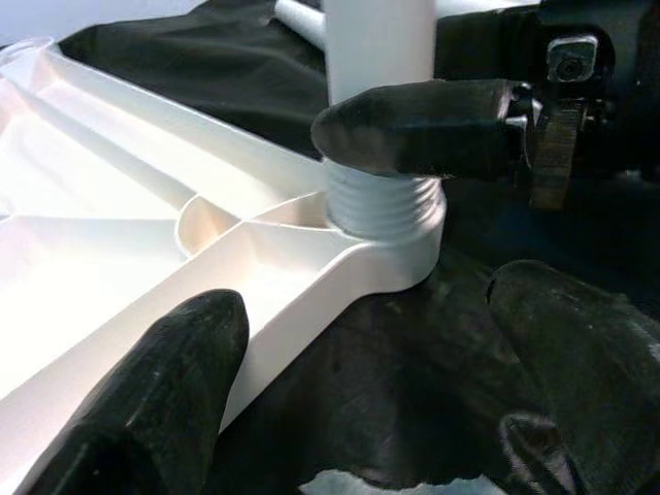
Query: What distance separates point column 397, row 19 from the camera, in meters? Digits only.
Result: 0.117
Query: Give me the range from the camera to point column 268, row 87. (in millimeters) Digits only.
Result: 335
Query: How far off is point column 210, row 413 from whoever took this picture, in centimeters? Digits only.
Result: 7.4
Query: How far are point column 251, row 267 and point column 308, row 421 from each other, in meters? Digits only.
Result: 0.063
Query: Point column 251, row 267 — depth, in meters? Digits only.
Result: 0.168
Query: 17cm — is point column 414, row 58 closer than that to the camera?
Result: Yes
